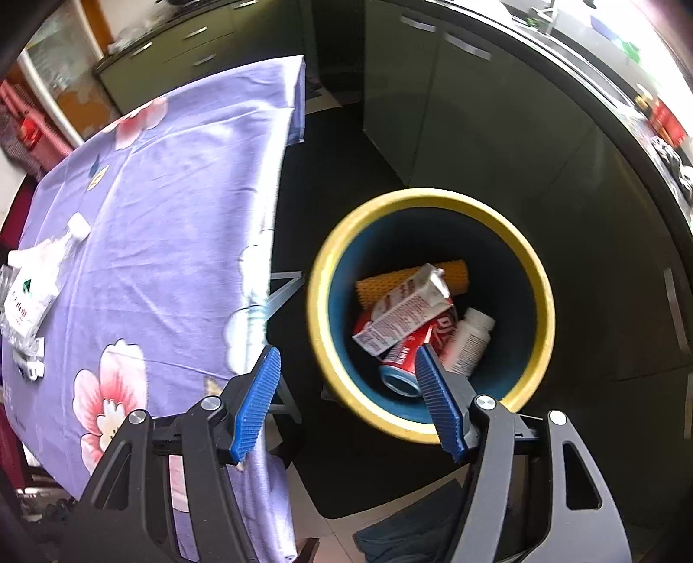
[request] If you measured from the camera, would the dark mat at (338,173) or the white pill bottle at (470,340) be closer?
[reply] white pill bottle
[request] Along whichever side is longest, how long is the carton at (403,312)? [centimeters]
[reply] 11.9
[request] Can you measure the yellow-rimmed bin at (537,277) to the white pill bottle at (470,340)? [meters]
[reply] 0.107
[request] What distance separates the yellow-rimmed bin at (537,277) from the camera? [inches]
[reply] 8.5
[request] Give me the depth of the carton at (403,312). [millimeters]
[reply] 278
